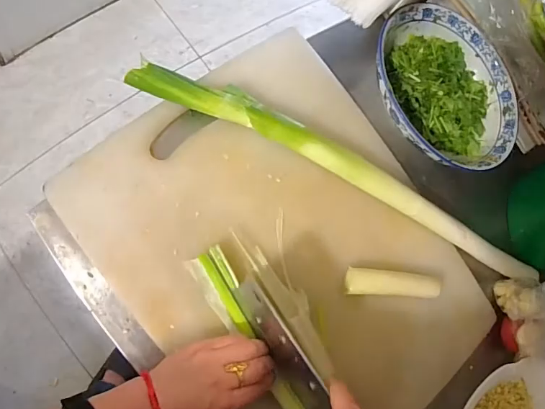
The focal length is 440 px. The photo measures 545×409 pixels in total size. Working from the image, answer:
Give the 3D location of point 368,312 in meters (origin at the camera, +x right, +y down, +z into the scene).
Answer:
(0.101, 0.112, 0.445)

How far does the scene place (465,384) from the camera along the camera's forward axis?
1.551 feet

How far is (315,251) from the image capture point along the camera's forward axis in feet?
1.45

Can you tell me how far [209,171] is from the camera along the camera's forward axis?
424mm

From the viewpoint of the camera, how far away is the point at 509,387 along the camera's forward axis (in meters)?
0.46

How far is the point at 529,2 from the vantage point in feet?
1.58

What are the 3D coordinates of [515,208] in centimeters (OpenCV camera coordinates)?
(33.4, 0.2, 54.4)

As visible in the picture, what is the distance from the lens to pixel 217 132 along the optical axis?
0.44 meters

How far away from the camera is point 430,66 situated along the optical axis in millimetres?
495

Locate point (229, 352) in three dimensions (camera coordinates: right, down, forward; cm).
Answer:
(-3.5, 12.4, 35.6)

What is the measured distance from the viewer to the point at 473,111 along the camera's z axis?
0.50m

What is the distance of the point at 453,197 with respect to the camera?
52.4cm
